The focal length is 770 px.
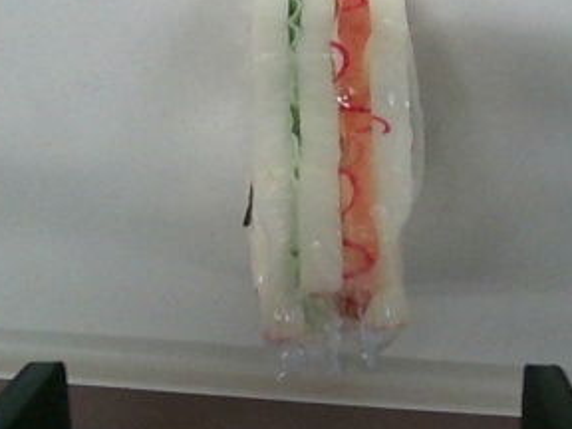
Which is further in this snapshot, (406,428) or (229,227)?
(406,428)

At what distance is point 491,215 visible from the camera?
313 mm

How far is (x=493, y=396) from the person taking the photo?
0.348m

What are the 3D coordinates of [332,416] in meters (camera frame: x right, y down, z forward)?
(0.022, 0.091, 0.362)

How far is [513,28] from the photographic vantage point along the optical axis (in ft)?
0.920

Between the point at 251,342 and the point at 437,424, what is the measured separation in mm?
94

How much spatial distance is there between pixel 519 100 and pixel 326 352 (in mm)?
130

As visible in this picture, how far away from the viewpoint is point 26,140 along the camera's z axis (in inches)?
12.52

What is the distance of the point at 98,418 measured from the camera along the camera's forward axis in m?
0.372

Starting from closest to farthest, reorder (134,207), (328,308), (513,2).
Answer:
1. (328,308)
2. (513,2)
3. (134,207)

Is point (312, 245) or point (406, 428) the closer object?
point (312, 245)

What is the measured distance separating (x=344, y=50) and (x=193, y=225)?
115 mm

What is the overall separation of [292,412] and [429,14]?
0.190 m

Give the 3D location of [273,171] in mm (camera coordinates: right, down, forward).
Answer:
(-4, -13, 234)

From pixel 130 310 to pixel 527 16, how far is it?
207mm

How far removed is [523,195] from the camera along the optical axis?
308mm

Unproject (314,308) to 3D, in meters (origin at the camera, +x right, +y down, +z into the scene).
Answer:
(0.009, 0.026, 0.222)

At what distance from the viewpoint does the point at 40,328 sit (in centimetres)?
35.4

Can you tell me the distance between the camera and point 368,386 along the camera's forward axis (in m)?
0.351

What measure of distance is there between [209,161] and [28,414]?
7.25 inches

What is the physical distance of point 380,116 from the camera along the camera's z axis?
0.237m

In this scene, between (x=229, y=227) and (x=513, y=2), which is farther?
(x=229, y=227)

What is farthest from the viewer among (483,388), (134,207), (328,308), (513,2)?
(483,388)
